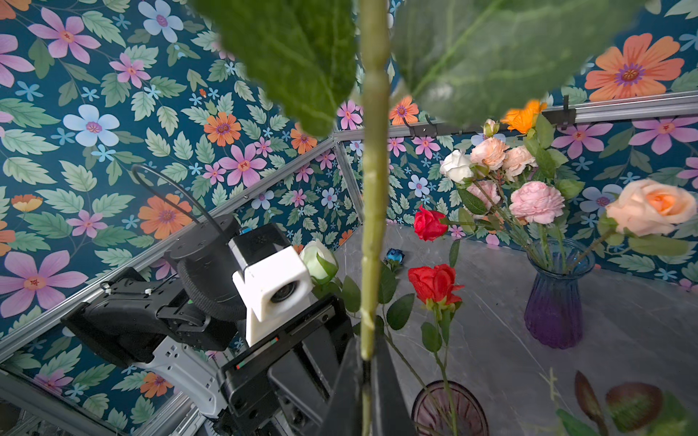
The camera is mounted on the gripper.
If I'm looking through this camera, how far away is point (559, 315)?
19.3 inches.
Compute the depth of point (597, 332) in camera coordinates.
20.8 inches.
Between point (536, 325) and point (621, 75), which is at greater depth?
Point (536, 325).
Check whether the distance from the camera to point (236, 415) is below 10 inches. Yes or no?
Yes.
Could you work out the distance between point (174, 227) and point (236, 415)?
28.1 inches.
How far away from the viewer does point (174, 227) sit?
27.4 inches.
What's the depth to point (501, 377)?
20.5 inches.
